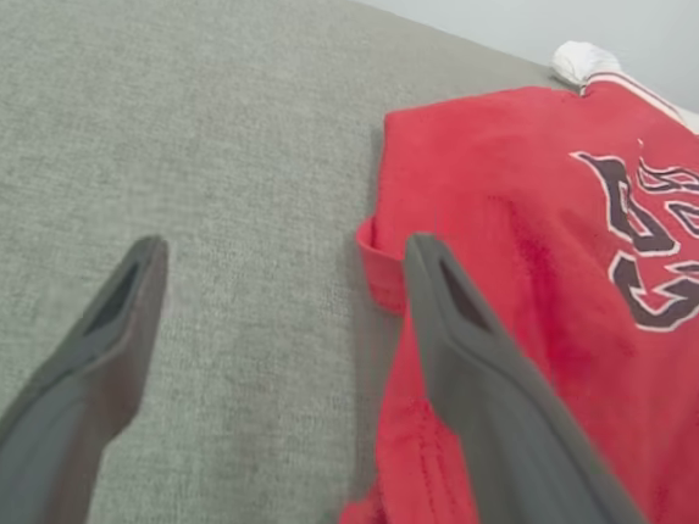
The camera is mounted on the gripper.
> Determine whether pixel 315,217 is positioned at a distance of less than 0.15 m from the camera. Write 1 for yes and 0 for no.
0
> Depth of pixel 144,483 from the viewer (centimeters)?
13.9 cm
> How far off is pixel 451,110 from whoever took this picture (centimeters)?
27.3 cm
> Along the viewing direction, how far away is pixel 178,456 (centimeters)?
14.6 cm
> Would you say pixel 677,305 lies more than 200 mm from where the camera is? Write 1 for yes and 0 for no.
1
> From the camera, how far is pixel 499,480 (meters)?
0.075 m
